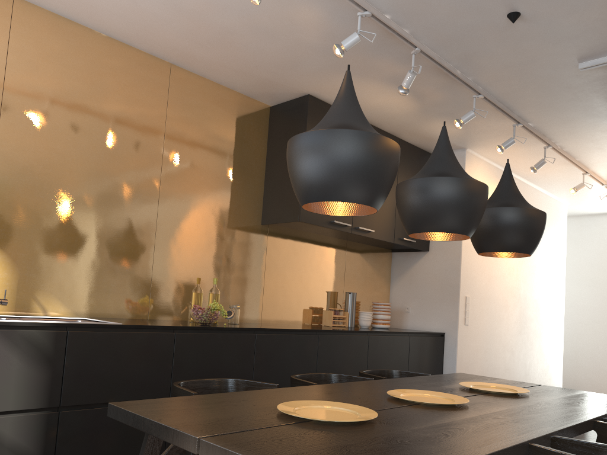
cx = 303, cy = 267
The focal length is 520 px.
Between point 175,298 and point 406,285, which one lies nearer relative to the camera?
point 175,298

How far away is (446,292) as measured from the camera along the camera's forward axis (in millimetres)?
5388

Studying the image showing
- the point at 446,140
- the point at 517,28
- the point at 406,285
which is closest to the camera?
the point at 446,140

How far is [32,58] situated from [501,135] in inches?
155

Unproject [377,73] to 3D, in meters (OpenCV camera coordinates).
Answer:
(0.54, -1.41, 3.84)

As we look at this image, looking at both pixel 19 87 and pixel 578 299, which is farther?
pixel 578 299

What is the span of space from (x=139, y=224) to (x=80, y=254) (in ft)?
1.53

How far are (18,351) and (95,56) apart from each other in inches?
80.9

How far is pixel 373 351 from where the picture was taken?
449 cm

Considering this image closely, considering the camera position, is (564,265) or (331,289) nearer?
(331,289)

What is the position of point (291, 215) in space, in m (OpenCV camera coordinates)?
(-0.10, -0.41, 4.26)

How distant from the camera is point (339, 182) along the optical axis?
173cm

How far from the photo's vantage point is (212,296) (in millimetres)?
3985

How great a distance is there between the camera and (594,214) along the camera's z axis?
8150 millimetres

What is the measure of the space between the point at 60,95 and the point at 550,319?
21.0ft

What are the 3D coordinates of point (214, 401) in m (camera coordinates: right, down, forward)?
(-0.33, 0.50, 1.96)

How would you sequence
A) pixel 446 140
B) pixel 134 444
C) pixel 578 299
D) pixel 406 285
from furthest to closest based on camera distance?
pixel 578 299
pixel 406 285
pixel 134 444
pixel 446 140

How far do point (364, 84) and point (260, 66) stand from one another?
2.65 feet

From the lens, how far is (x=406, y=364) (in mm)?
4851

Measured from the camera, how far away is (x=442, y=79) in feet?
12.6

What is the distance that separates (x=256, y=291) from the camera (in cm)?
448

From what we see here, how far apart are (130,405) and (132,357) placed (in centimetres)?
119

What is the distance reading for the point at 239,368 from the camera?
3.45 m
